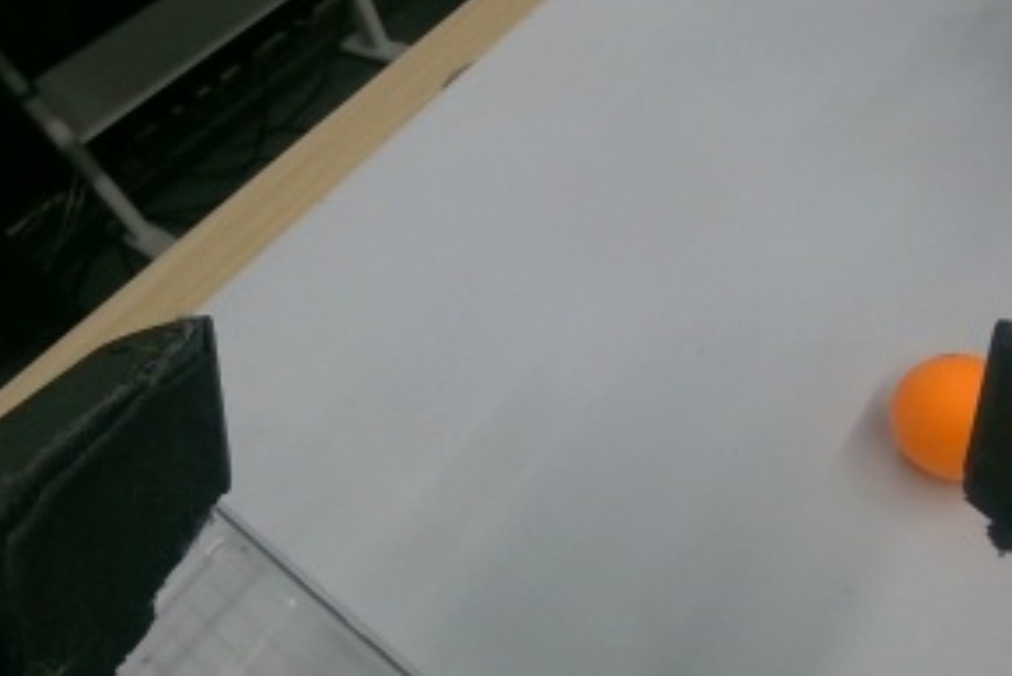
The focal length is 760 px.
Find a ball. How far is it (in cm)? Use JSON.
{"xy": [940, 411], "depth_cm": 23.2}
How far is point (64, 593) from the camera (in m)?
0.060
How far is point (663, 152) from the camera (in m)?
0.398
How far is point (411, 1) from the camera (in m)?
2.126
